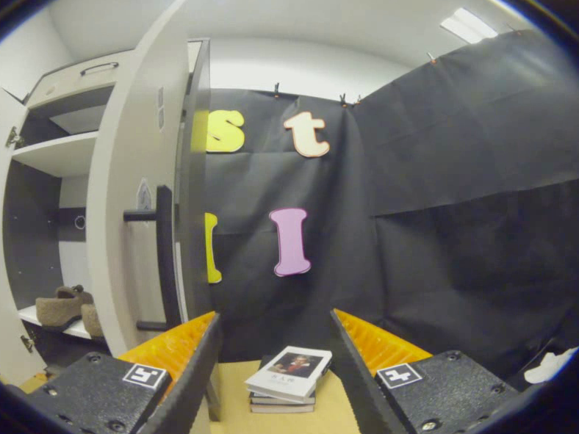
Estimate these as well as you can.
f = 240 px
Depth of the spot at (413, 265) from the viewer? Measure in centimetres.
86.9 centimetres.
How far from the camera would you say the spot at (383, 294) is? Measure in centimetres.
97.5 centimetres.
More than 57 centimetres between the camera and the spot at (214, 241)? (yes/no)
Yes.
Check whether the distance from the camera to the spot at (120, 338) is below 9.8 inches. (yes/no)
Yes.
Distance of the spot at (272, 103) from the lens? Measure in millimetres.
1056 millimetres.
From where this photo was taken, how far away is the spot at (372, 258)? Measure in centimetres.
99.0 centimetres.
